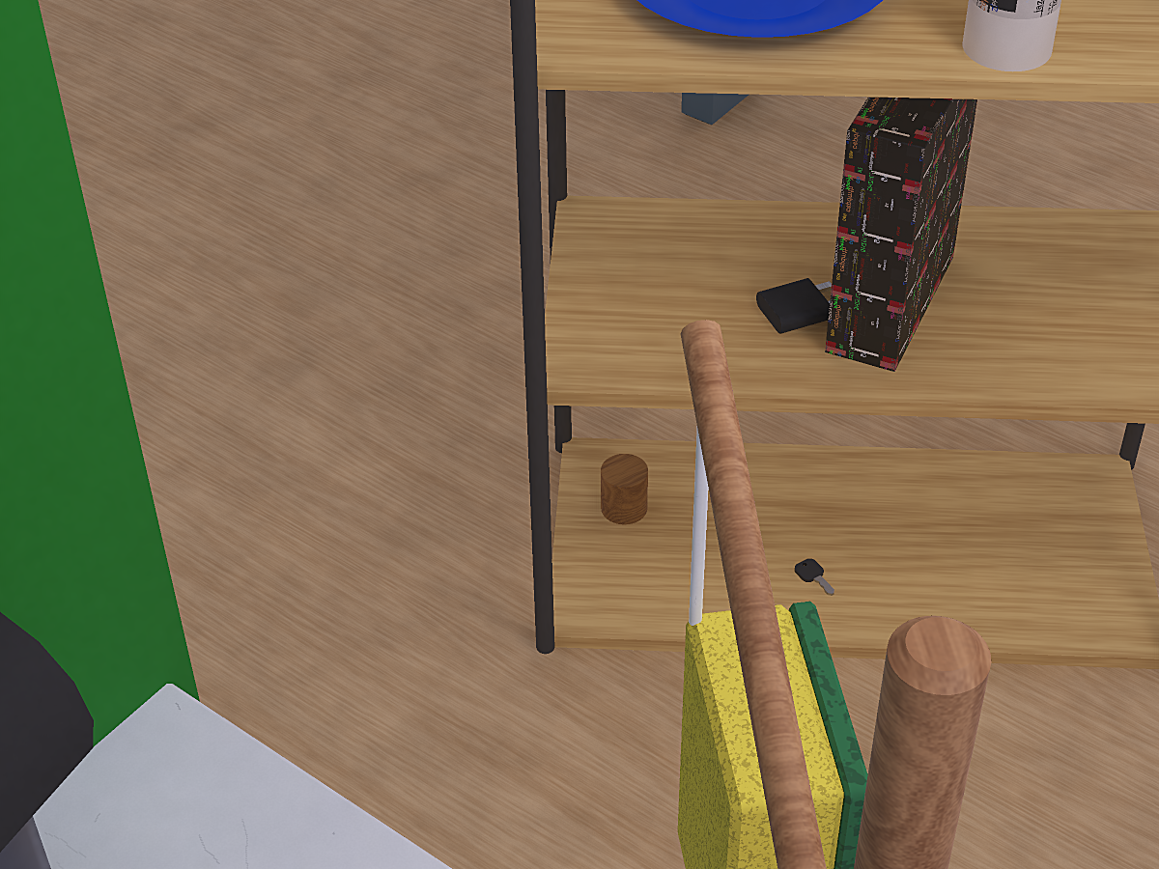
What's the range from the camera to the surface at <93, 495>?
A) 230.0 centimeters
B) 62.5 centimeters
C) 119.9 centimeters
B
What depth would a depth sensor at the camera report for the sponge near <728, 754>?
A) 42.0 centimeters
B) 81.0 centimeters
A
Quick one: depth of the surface at <66, 758>?
A) 86.3 centimeters
B) 257.2 centimeters
C) 50.0 centimeters
D) 149.0 centimeters
C
